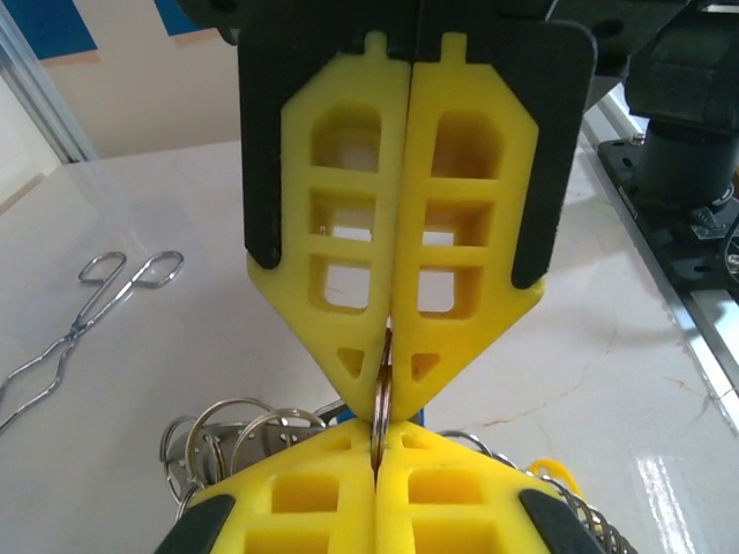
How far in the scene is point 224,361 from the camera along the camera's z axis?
32.4 centimetres

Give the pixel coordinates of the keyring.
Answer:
(382, 398)

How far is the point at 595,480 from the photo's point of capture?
22.1 centimetres

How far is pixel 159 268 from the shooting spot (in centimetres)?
42.7

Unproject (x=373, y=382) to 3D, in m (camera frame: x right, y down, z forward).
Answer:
(0.001, 0.019, 0.083)

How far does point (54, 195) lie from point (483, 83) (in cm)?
69.1

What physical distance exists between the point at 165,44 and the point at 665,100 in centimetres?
61.7

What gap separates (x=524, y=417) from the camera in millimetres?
252

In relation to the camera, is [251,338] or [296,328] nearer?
[296,328]

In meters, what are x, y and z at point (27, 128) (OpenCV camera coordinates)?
(-0.513, -0.221, 0.671)

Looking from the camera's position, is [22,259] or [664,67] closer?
[664,67]

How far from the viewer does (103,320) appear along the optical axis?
38.3cm

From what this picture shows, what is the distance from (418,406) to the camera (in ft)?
0.28

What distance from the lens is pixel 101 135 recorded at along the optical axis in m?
0.73

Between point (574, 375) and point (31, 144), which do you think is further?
point (31, 144)

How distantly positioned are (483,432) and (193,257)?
1.013 ft

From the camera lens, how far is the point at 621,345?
0.28 meters

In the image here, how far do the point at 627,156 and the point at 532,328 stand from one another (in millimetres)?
227
